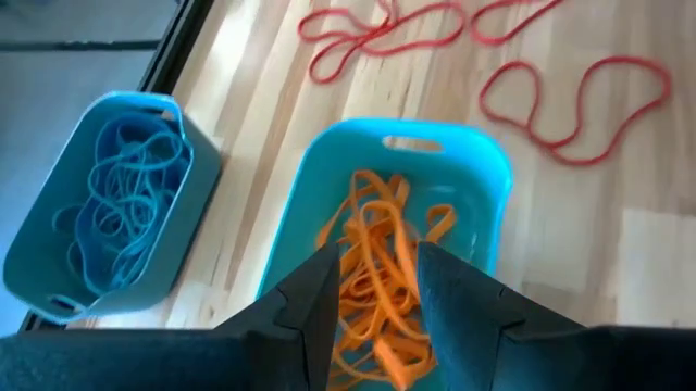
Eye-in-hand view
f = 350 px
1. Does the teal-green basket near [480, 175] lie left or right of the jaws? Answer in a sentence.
For the teal-green basket near [480, 175], it's right.
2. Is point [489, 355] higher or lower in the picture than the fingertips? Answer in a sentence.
Point [489, 355] is lower in the picture.
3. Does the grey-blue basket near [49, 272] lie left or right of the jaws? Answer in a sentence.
For the grey-blue basket near [49, 272], it's left.
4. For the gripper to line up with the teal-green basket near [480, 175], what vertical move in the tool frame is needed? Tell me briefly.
Estimate: 0.004 m up.
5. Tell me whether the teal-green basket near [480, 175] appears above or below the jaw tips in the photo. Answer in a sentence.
In the photo, the teal-green basket near [480, 175] is above the jaw tips.
